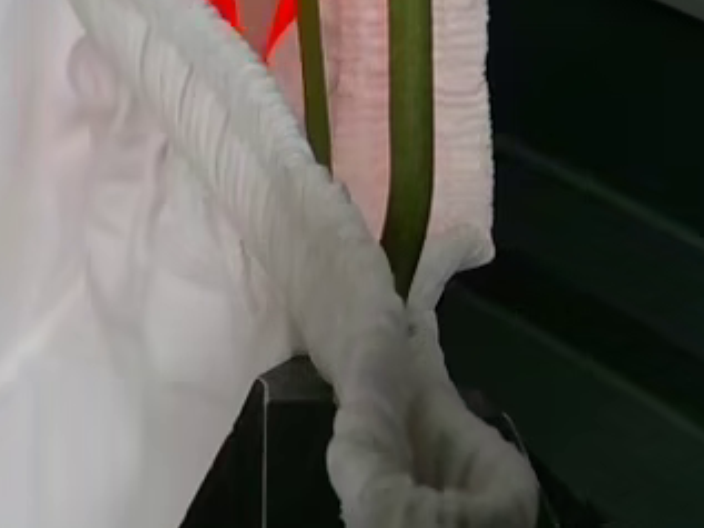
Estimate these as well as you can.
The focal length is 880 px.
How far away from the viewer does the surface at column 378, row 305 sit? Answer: 72 mm
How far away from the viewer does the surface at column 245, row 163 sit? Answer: 91 mm
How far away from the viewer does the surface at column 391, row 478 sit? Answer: 63 mm
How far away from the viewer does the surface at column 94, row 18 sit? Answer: 117 mm
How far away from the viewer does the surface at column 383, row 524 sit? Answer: 61 mm
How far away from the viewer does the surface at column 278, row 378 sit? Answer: 75 mm
